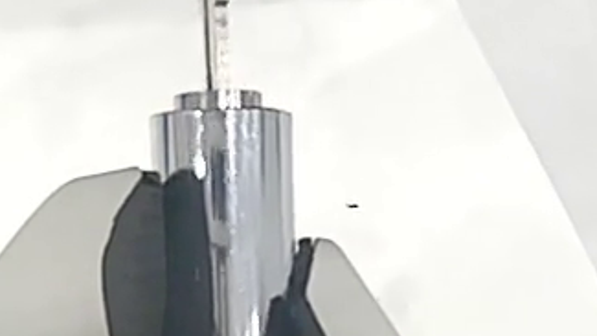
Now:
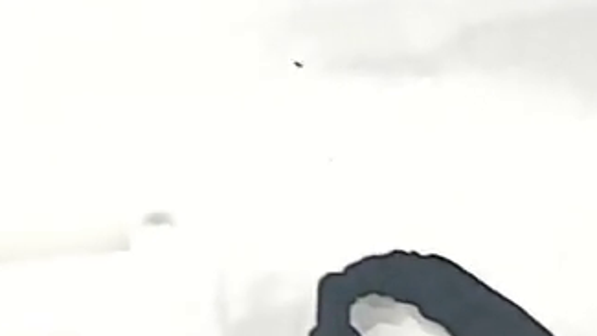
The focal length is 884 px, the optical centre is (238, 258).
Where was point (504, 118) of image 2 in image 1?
hidden
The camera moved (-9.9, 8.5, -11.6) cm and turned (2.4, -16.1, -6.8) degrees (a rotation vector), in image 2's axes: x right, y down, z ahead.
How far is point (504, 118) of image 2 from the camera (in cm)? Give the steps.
In image 1: hidden, so can't triangulate
Depth ≈ 56.6 cm
